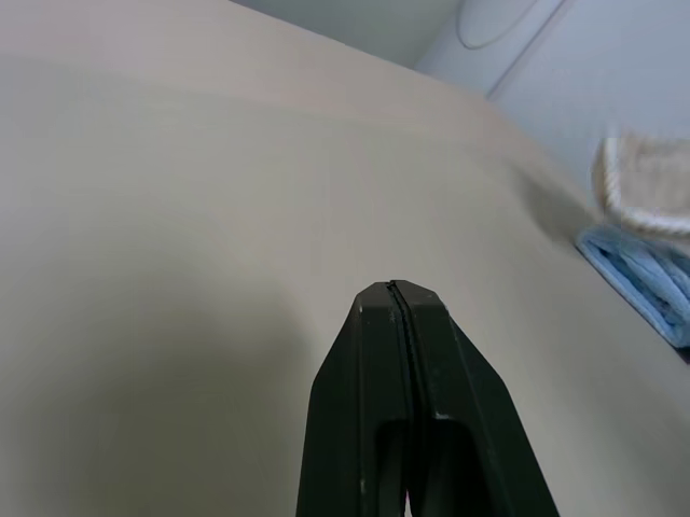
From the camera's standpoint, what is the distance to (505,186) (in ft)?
1.482

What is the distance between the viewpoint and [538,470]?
2.21 inches

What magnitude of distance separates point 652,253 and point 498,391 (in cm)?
42.9

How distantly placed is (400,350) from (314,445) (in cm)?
2.0

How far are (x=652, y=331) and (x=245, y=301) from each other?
42.0 cm

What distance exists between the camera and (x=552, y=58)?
0.810 metres

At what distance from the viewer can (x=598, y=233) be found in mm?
422

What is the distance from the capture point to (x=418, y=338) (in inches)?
2.71

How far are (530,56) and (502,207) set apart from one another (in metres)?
0.576

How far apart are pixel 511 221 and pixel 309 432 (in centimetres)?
38.3

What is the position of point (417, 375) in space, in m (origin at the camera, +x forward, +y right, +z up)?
(0.064, 0.011, -0.017)

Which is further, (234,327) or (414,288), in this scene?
(234,327)

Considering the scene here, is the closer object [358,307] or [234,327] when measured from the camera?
[358,307]

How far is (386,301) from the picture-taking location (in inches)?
3.14

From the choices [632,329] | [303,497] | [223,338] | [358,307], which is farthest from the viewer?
[632,329]

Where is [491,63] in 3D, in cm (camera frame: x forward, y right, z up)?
(83.7, 29.0, 39.3)

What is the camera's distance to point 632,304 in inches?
16.24

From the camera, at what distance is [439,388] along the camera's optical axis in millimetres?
61

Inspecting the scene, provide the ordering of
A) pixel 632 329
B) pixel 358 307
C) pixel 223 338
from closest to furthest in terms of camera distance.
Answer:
pixel 358 307
pixel 223 338
pixel 632 329

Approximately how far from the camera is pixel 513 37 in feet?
2.694

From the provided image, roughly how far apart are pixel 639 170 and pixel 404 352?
411 millimetres

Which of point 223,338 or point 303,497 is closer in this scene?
point 303,497

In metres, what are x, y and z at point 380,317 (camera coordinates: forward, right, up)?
(0.073, 0.006, -0.010)
